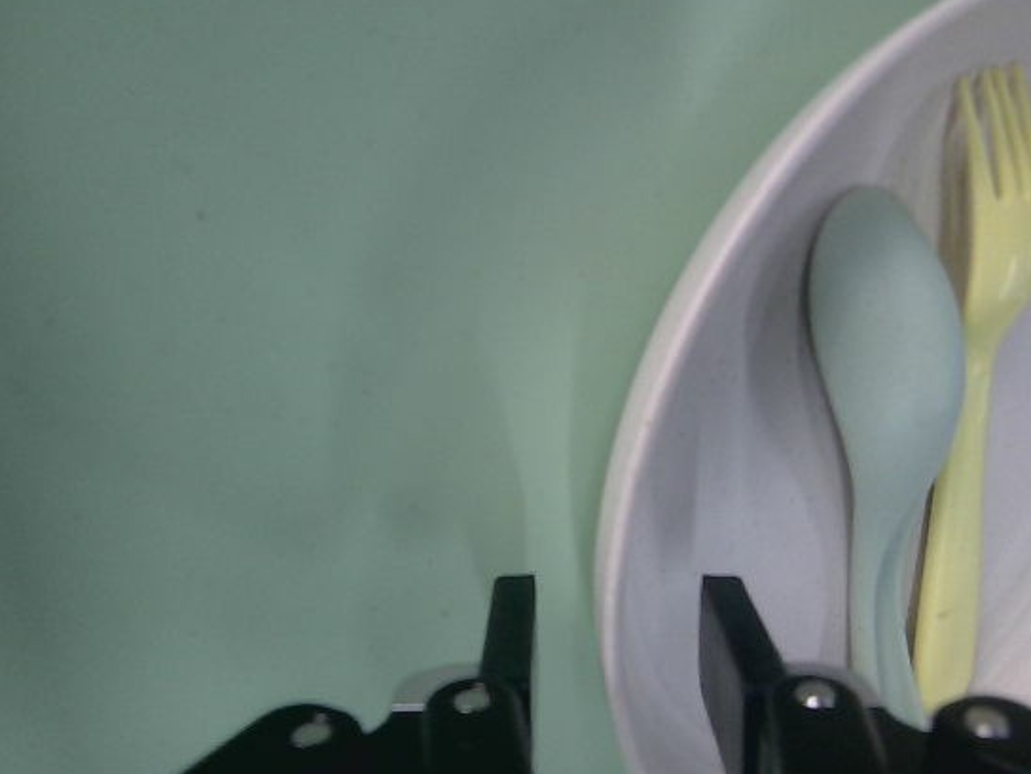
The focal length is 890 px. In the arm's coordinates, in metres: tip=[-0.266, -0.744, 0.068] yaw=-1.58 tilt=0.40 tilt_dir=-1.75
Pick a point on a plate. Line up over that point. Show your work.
Plate: pixel (726, 475)
Spot straight below the gripper: (536, 537)
Error right in the image ≈ 0.047 m
Error up in the image ≈ 0.009 m
Image right, in the arm's axes = (cos(yaw), sin(yaw)) = (cos(-1.58), sin(-1.58)) = (-0.009, -1.000)
Image up, in the arm's axes = (-sin(yaw), cos(yaw)) = (1.000, -0.009)
Move = error right × image right + error up × image up = 0.047 × (-0.009, -1.000) + 0.009 × (1.000, -0.009) = (0.009, -0.047) m
Target = tip + move = (-0.266, -0.744) + (0.009, -0.047) = (-0.257, -0.791) m
Distance to move = √(0.009² + (-0.047)²) = 0.048 m
Lined up before moving (within 0.02 m)? 0.048 ≥ 0.02, so no
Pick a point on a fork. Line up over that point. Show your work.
Fork: pixel (995, 200)
Spot straight below the gripper: (536, 537)
Error right in the image ≈ 0.105 m
Error up in the image ≈ 0.072 m
Image right, in the arm's axes = (cos(yaw), sin(yaw)) = (cos(-1.58), sin(-1.58)) = (-0.009, -1.000)
Image up, in the arm's axes = (-sin(yaw), cos(yaw)) = (1.000, -0.009)
Move = error right × image right + error up × image up = 0.105 × (-0.009, -1.000) + 0.072 × (1.000, -0.009) = (0.071, -0.106) m
Target = tip + move = (-0.266, -0.744) + (0.071, -0.106) = (-0.195, -0.850) m
Distance to move = √(0.071² + (-0.106)²) = 0.128 m
Lined up before moving (within 0.02 m)? 0.128 ≥ 0.02, so no
